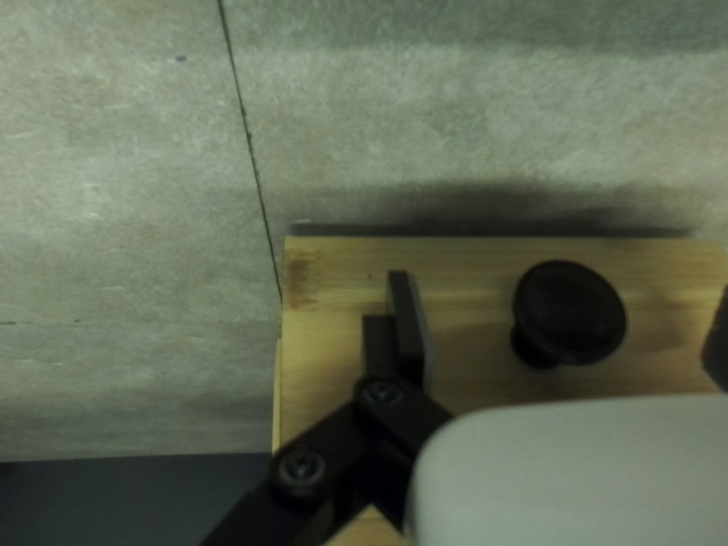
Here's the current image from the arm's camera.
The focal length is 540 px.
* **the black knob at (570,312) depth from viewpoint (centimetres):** 15.5
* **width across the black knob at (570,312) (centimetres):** 3.3
